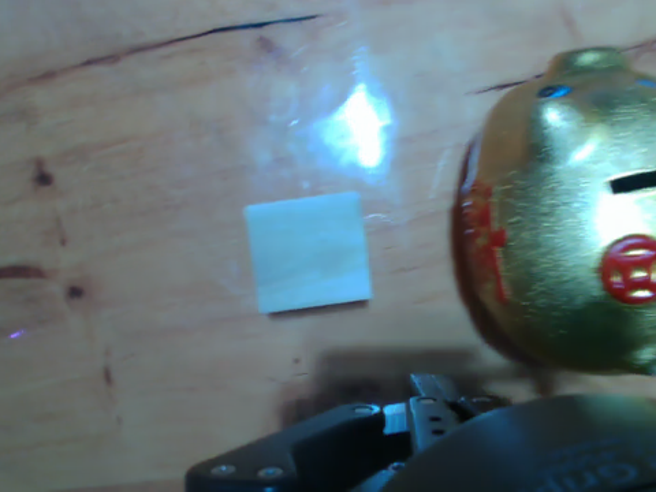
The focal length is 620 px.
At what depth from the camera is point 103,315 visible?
1.256ft

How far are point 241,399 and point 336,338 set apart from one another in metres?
0.07

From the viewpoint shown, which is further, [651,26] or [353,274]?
[651,26]

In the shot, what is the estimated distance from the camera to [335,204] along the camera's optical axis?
319 millimetres

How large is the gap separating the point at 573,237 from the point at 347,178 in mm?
152

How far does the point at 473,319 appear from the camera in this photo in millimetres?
378

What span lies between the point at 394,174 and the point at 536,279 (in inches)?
5.08

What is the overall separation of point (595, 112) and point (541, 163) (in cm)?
3.1

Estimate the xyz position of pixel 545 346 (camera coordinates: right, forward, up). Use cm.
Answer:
(10.3, 29.3, -4.8)

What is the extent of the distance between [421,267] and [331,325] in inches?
2.60

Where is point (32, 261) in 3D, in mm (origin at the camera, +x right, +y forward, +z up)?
(-183, 383, -10)

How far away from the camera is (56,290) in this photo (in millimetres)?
383

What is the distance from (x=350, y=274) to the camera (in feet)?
1.05

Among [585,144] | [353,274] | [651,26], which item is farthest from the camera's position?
[651,26]

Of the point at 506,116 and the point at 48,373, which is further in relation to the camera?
the point at 48,373

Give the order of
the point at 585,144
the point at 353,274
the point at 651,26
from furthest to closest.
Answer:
the point at 651,26
the point at 353,274
the point at 585,144

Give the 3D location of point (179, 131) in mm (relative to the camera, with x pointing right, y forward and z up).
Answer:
(-91, 379, 70)

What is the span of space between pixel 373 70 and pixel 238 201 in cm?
11.5

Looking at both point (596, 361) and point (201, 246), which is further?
point (201, 246)

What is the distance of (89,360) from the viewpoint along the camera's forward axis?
0.38 m

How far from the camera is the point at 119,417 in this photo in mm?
384

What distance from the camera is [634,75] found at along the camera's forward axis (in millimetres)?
296

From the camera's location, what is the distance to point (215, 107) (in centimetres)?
37.9
